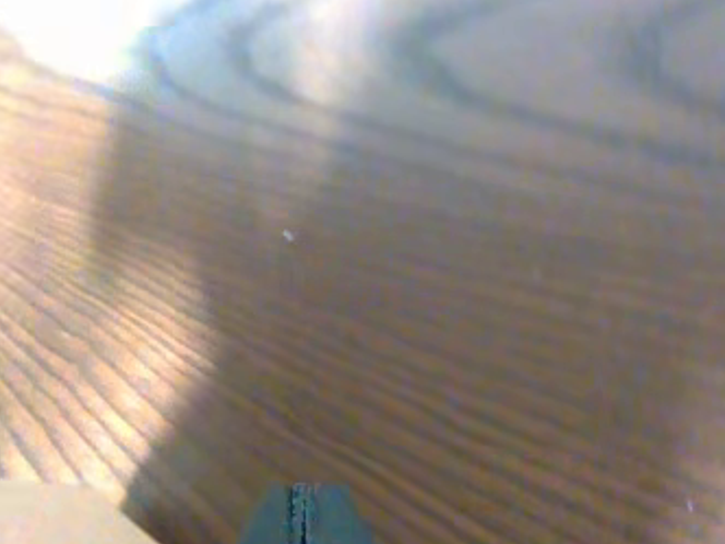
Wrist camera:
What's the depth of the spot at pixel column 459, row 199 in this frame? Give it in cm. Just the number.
25.1
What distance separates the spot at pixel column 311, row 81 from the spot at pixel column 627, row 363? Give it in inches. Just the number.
7.6
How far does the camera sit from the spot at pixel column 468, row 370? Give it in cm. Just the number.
22.3
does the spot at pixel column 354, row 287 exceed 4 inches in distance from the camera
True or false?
true
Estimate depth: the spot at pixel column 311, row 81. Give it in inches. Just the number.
12.7
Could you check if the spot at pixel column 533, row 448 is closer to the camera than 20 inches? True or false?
true
